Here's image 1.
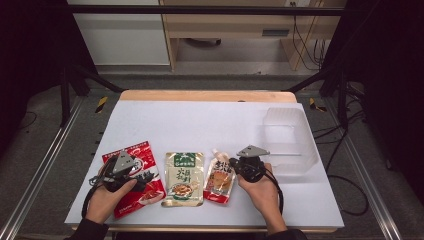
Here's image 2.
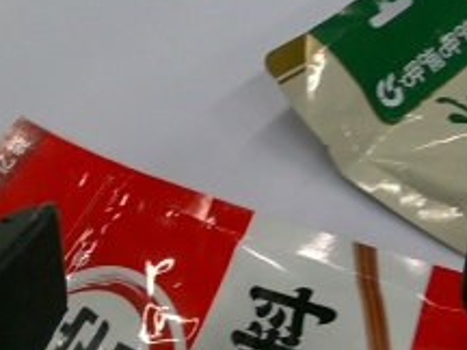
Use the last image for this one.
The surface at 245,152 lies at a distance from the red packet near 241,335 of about 7 cm.
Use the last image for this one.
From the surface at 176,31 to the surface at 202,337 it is 15 cm.
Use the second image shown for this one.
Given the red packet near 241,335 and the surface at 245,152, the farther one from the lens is the surface at 245,152.
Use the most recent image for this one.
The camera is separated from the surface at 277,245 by 15 cm.
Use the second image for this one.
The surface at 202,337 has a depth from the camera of 14 cm.
